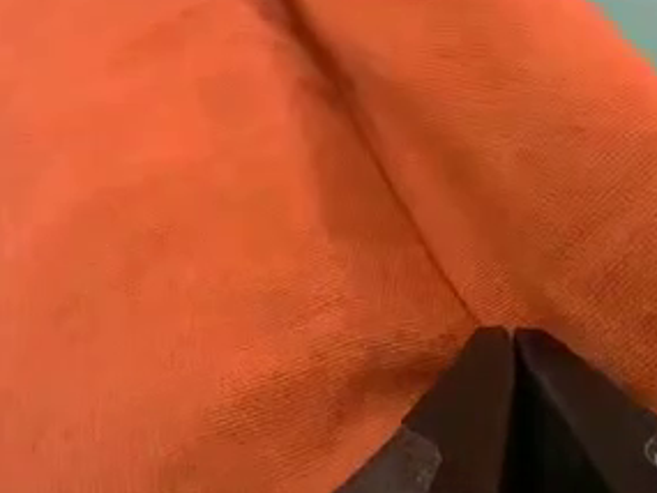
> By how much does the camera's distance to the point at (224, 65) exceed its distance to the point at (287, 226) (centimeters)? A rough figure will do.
2cm.
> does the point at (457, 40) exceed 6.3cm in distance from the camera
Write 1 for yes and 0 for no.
1
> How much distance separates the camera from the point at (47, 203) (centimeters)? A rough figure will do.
16cm.
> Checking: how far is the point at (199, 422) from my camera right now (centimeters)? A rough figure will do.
13cm.
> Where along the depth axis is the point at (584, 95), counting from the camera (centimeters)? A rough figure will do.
12cm.
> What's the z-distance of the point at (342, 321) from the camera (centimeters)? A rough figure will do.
13cm.
